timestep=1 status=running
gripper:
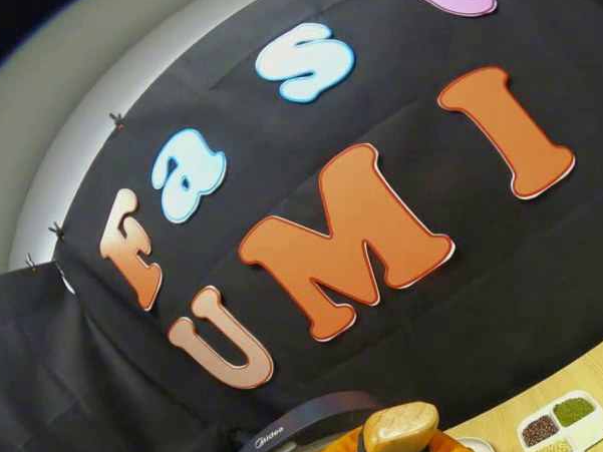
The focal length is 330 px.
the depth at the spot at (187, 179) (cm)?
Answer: 75.6
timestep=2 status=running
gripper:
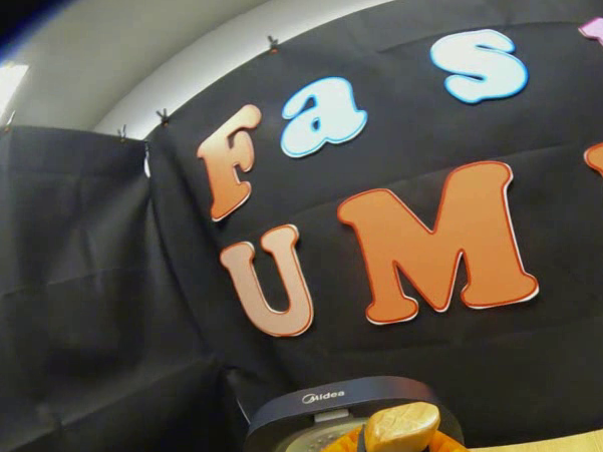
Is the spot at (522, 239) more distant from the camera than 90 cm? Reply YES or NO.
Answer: NO
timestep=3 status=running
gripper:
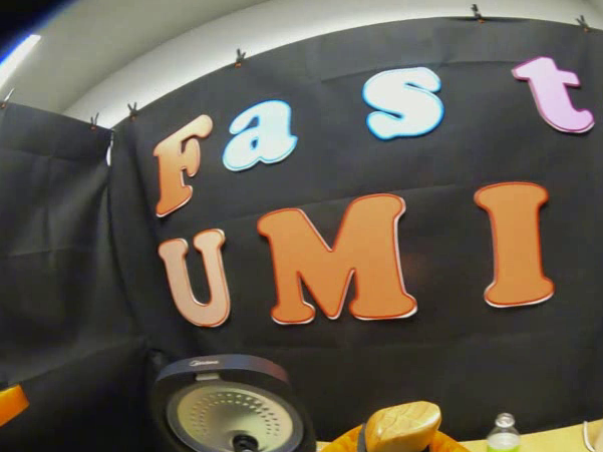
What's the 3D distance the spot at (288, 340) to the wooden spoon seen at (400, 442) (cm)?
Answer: 72.4
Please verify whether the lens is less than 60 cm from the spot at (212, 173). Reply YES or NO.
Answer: NO
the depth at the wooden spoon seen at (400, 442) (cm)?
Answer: 8.4
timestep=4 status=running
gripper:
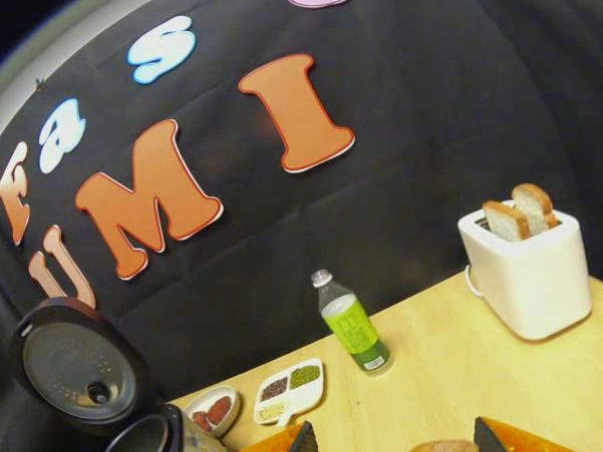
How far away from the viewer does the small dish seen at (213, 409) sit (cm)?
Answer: 58.1
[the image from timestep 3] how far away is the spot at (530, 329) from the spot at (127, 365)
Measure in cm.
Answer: 123.8
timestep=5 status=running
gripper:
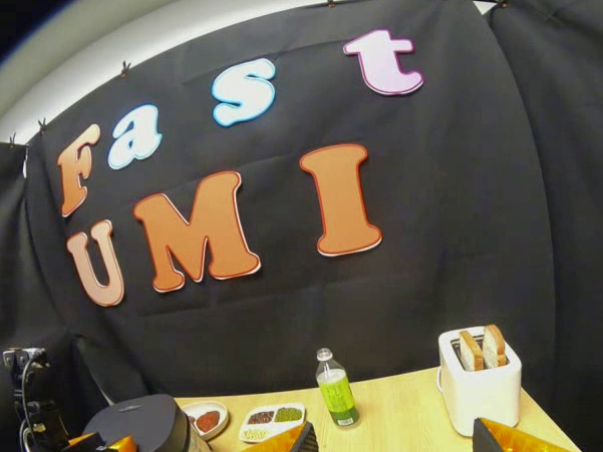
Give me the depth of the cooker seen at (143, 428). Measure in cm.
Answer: 37.7
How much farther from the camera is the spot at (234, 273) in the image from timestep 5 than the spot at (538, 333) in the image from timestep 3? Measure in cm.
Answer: 32.2
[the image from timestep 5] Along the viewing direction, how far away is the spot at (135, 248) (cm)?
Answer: 89.9
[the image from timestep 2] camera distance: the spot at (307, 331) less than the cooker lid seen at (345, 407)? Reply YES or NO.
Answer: NO
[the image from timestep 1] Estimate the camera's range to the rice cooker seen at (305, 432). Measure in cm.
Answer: 20.8
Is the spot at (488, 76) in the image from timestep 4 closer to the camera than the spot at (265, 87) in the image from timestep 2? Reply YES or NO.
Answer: YES
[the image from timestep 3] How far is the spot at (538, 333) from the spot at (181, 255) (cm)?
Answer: 100.7
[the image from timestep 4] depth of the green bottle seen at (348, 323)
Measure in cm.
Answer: 43.9
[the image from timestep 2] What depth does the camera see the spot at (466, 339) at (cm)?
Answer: 53.0
